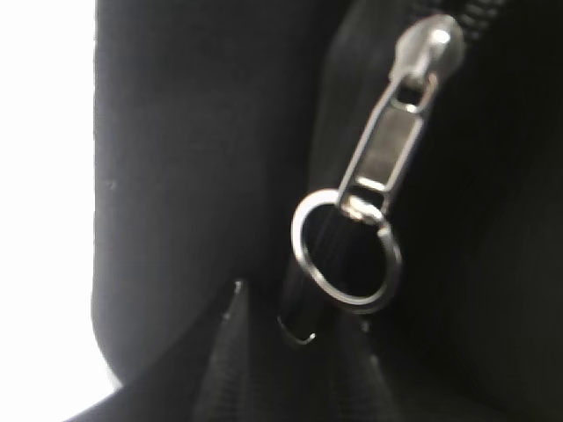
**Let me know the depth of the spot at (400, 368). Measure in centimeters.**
That's 7.6 centimeters.

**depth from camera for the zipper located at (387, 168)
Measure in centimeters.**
Its depth is about 9.7 centimeters.

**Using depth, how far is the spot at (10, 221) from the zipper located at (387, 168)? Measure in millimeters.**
160 millimeters or so.

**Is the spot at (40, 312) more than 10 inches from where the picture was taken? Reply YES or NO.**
NO

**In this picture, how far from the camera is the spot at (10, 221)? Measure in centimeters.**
Estimated at 18.0 centimeters.

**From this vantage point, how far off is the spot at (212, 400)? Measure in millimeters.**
About 67 millimeters from the camera.

